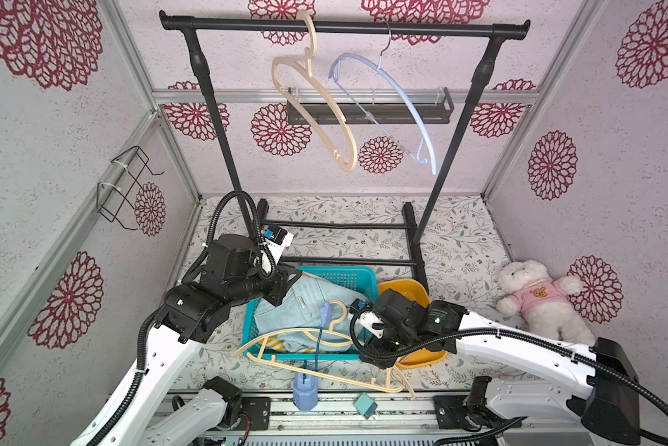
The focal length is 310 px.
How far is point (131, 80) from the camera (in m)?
0.886
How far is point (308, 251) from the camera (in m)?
1.070
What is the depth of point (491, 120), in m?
1.038
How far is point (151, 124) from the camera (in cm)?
91.7
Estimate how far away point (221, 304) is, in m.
0.474
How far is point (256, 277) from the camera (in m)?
0.559
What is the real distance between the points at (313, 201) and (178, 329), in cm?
83.8
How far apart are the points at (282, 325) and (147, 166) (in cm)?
58.5
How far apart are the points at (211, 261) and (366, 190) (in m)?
0.886
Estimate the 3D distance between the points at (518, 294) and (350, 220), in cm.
58.2
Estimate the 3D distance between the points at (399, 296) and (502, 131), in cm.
81.8
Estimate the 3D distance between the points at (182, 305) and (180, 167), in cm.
82.6
